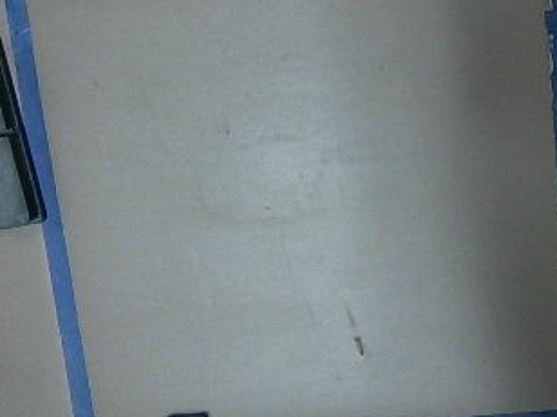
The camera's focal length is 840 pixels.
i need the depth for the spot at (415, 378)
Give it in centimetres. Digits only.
40.5

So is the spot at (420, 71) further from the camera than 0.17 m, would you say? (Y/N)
Y

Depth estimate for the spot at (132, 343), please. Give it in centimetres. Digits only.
42.7

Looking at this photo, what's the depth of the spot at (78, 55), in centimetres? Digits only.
39.5

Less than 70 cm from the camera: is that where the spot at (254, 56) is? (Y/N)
Y

